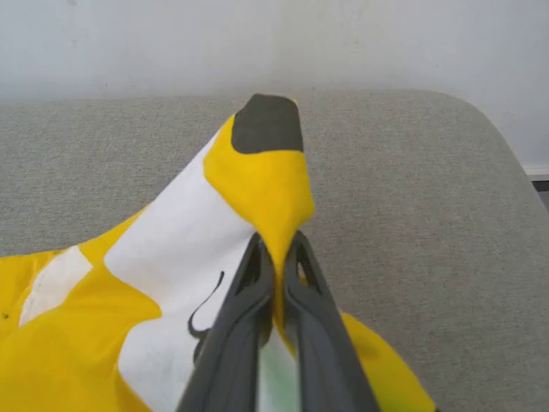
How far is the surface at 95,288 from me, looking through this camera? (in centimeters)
17.3 centimeters.

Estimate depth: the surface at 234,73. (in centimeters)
45.3 centimeters.

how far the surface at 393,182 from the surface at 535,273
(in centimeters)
12.6 centimeters.

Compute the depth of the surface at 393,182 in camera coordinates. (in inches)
11.8 inches.

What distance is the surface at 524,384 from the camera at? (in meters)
0.223 meters.

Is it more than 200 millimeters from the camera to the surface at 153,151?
Yes.

